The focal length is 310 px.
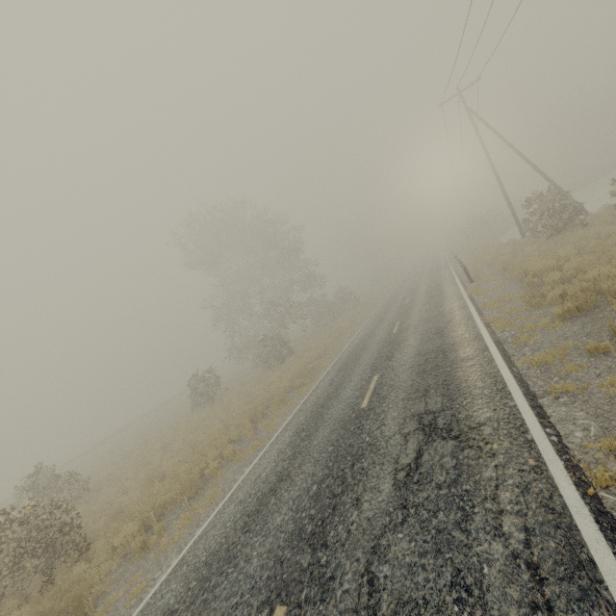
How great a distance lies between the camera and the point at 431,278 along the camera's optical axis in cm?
2812

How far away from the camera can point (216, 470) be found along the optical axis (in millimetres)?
10594

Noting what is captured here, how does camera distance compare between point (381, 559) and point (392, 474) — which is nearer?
point (381, 559)

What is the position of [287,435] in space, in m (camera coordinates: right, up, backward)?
(-0.67, -4.10, -9.91)

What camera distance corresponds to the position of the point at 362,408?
8664 mm

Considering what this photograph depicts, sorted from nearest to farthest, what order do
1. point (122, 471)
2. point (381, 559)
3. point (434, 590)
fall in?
point (434, 590) < point (381, 559) < point (122, 471)

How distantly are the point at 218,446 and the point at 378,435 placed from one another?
788 cm

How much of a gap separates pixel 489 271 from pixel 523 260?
12.2 ft

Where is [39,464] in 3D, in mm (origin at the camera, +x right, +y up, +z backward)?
(-13979, -8157, -16062)

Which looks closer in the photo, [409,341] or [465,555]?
[465,555]

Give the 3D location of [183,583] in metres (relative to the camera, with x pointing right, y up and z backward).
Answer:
(-2.27, -5.02, -5.61)

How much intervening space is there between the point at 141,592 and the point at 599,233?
68.6 ft

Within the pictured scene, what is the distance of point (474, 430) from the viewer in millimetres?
5480

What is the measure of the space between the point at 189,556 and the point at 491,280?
57.0 feet

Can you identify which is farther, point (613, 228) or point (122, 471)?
point (122, 471)

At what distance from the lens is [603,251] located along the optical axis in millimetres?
11164

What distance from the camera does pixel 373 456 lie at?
6188 mm

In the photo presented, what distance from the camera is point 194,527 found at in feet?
25.5

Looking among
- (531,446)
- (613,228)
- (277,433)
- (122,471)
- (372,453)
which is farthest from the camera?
(122,471)

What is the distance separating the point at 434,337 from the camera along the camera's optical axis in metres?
11.5

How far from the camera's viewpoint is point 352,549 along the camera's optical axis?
4328mm
